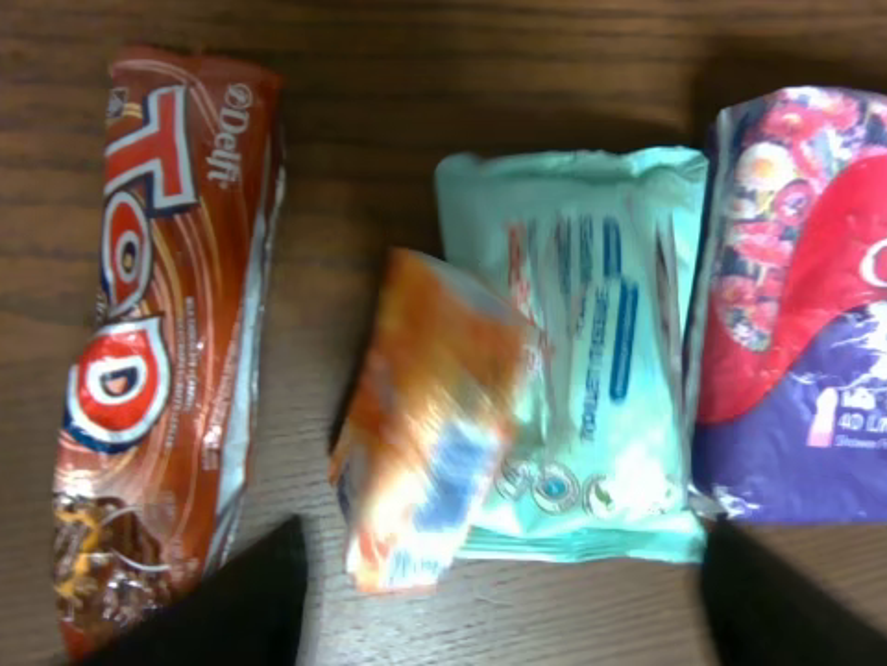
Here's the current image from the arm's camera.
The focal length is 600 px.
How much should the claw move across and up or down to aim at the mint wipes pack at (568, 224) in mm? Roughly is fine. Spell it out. Eighteen millimetres to the right / twenty-eight millimetres up
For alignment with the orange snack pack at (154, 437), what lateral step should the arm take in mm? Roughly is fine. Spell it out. Eighty-four millimetres to the left
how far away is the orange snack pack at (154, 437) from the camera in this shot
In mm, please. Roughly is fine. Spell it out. One hundred forty-five millimetres
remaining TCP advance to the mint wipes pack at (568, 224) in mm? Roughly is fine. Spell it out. Eighty-four millimetres
